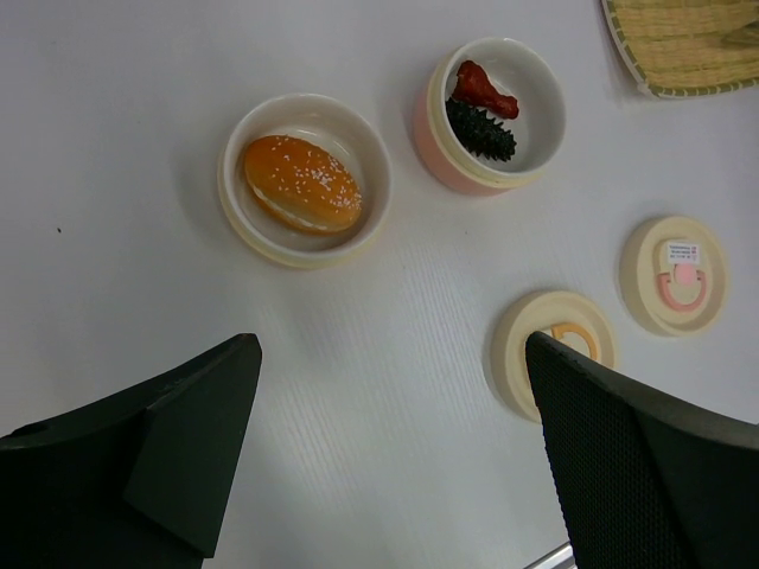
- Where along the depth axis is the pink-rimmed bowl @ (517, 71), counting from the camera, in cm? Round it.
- 37 cm.
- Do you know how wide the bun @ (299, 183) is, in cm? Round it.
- 5 cm.
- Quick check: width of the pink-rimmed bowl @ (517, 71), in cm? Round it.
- 12 cm.
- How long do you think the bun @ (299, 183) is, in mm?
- 82 mm.
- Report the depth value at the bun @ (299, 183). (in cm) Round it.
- 29 cm.
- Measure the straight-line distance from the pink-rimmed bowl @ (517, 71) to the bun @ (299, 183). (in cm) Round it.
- 21 cm.
